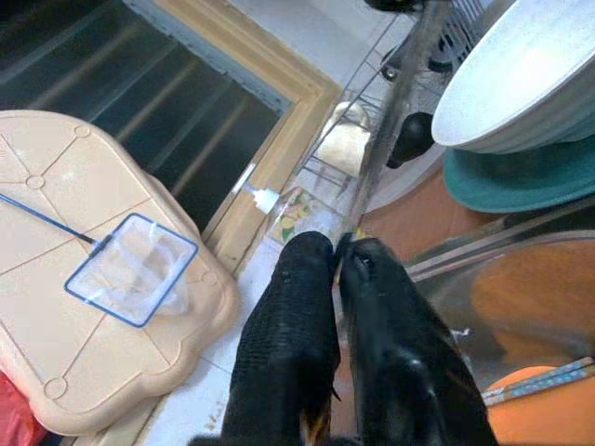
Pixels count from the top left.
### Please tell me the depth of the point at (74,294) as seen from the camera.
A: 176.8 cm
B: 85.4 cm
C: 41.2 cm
C

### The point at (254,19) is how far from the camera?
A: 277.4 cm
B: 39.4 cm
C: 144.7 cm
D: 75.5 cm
D

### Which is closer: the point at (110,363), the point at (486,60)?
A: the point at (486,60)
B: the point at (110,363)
A

